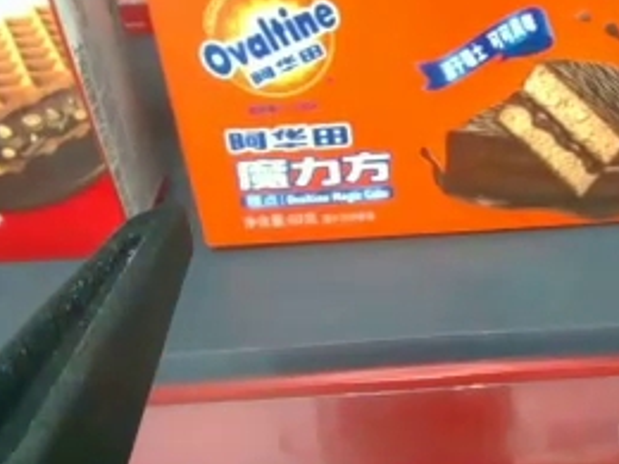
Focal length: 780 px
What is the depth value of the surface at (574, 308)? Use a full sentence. In this image, the depth of the surface at (574, 308) is roughly 21.5 centimetres.
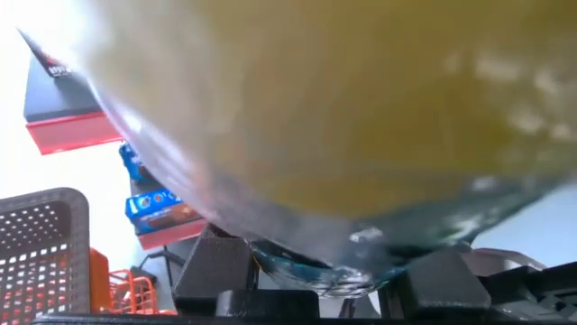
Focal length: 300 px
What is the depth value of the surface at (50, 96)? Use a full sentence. In this image, the depth of the surface at (50, 96) is roughly 33.0 centimetres.
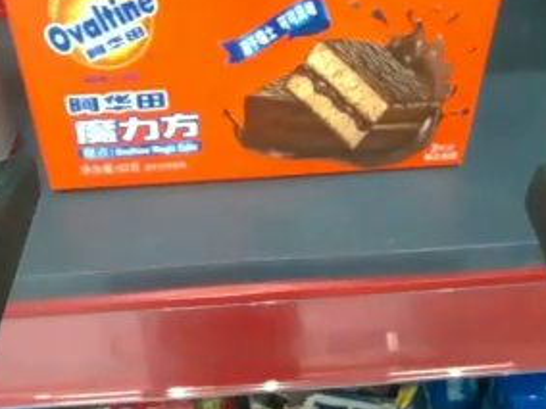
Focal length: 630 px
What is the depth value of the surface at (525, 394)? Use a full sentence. In this image, the depth of the surface at (525, 394) is roughly 49.3 centimetres.
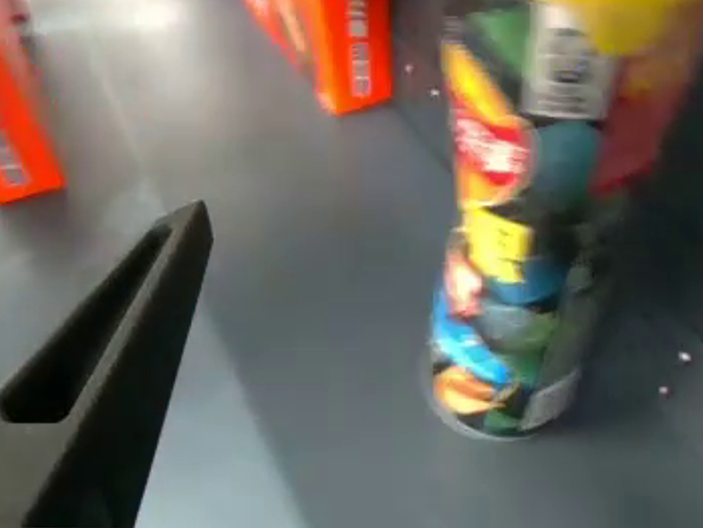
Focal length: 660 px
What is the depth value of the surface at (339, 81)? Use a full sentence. In this image, the depth of the surface at (339, 81) is roughly 40.3 centimetres.
